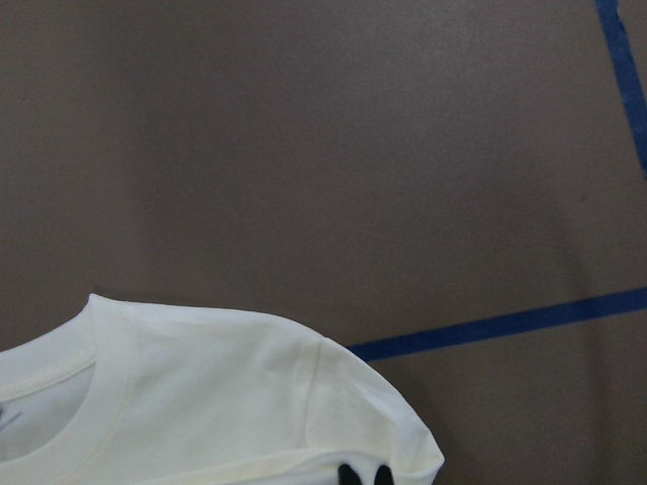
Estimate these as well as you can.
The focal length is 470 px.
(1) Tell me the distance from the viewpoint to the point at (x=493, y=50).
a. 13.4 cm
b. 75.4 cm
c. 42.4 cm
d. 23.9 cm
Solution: d.
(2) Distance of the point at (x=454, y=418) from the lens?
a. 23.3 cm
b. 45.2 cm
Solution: a.
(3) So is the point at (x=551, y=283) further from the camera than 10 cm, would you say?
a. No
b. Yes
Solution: b.
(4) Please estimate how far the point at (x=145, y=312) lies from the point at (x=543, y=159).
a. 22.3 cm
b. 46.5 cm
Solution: a.
